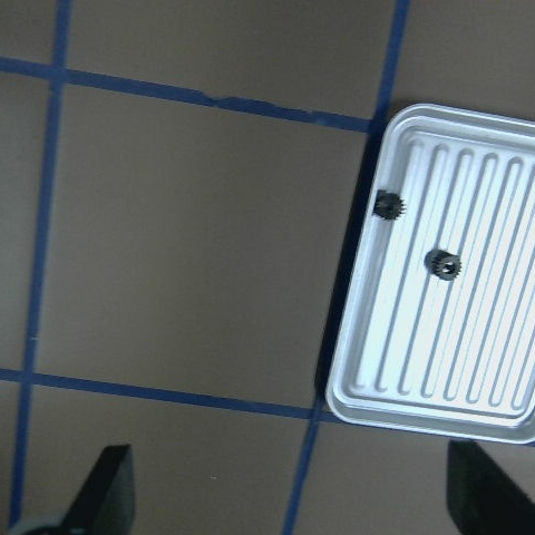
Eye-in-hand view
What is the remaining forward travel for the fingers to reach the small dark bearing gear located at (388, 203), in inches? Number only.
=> 9.6
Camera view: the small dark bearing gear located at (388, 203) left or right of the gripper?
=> right
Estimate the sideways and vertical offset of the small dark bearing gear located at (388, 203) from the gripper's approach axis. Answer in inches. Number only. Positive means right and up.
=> [3.7, 3.1]
